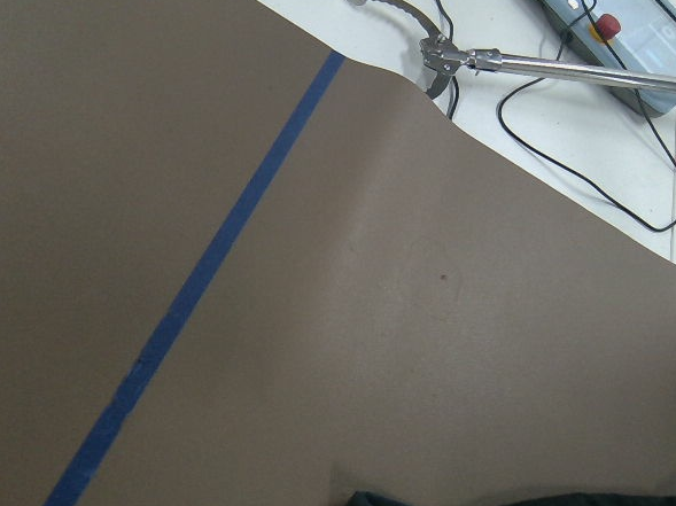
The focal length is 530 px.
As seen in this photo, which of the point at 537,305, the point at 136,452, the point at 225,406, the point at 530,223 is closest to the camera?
the point at 136,452

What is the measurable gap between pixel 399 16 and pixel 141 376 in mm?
468

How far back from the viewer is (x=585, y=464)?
0.976ft

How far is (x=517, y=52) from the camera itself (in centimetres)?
61.3

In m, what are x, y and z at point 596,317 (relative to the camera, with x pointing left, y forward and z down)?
(-0.170, 0.347, 0.042)

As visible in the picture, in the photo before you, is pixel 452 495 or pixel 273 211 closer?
pixel 452 495

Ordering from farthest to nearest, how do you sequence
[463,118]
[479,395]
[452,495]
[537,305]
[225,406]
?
[463,118] > [537,305] > [479,395] > [452,495] > [225,406]

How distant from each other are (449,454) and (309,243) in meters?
0.132

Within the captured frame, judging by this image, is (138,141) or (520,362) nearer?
(138,141)

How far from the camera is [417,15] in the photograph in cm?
54.0

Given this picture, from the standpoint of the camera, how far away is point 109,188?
0.865 feet

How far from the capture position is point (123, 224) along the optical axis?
0.848 ft

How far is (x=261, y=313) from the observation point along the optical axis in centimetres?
26.5

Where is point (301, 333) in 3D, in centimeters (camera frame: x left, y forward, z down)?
(1.8, 26.8, 4.0)

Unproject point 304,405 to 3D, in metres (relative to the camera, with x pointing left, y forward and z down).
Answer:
(0.016, 0.254, 0.073)

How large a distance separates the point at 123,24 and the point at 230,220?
0.133 metres

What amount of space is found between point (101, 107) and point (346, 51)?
0.954 ft

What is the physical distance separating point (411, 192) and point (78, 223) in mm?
187

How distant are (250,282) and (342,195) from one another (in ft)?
0.261

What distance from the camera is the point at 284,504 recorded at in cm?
23.3

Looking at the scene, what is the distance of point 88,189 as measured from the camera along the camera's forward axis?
0.260 meters

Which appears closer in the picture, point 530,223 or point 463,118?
point 530,223

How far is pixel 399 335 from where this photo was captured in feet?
0.946
